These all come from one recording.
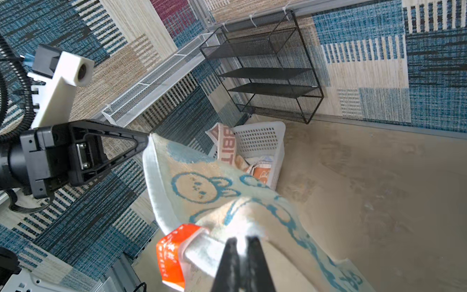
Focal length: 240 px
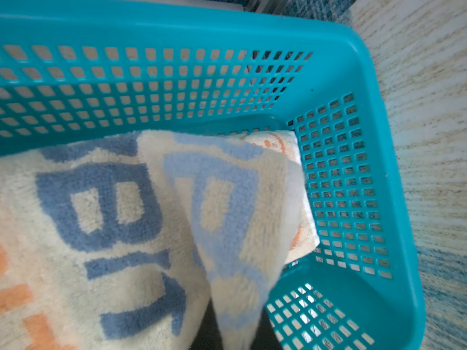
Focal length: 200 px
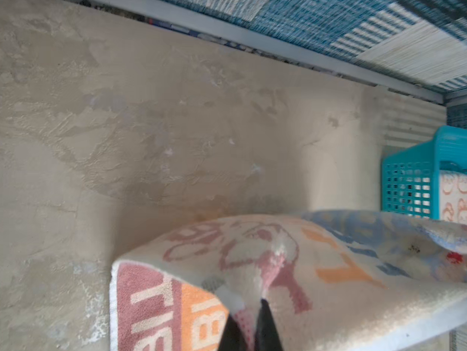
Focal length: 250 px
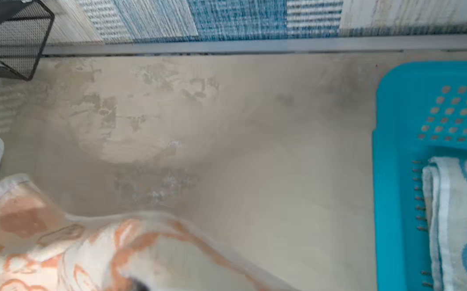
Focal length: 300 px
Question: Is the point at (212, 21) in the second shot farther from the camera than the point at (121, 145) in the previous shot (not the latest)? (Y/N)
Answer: N

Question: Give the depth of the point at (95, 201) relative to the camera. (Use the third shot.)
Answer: 251 mm

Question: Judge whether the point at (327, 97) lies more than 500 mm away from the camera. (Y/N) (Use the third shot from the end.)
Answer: N

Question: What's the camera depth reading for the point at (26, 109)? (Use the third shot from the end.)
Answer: 132 mm

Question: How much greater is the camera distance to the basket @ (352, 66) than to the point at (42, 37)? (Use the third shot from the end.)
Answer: 76 mm

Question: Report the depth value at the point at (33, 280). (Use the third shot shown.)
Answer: 231 mm

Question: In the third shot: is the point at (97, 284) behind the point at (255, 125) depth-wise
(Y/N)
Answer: N

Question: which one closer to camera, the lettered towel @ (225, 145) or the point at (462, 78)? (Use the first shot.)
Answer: the point at (462, 78)

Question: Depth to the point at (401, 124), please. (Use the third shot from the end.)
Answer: 165 mm

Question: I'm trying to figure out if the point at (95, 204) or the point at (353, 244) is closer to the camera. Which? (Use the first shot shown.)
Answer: the point at (353, 244)

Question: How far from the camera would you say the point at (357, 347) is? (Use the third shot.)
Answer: 99 mm

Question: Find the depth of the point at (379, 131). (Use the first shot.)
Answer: 683 mm

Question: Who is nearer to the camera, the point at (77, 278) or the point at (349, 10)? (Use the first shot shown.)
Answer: the point at (349, 10)

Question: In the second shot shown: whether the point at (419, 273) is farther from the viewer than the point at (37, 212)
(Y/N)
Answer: Y

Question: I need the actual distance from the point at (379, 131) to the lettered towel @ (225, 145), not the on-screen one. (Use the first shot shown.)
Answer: 489 mm

